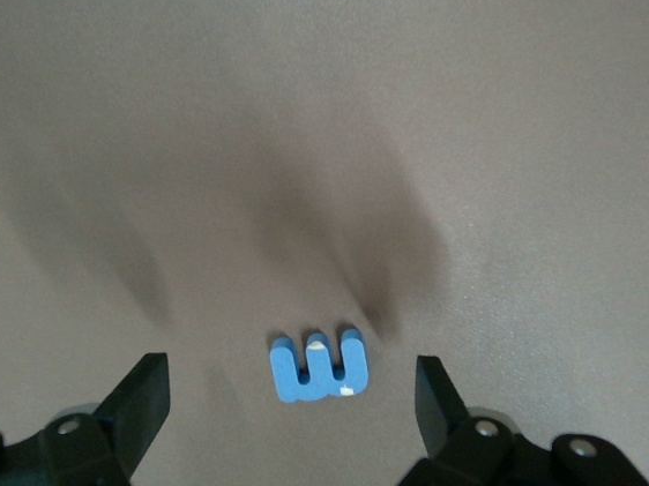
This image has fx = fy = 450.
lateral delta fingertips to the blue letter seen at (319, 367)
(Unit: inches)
0.4 inches to the right.
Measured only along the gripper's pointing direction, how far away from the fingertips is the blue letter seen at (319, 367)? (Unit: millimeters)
8 millimeters.
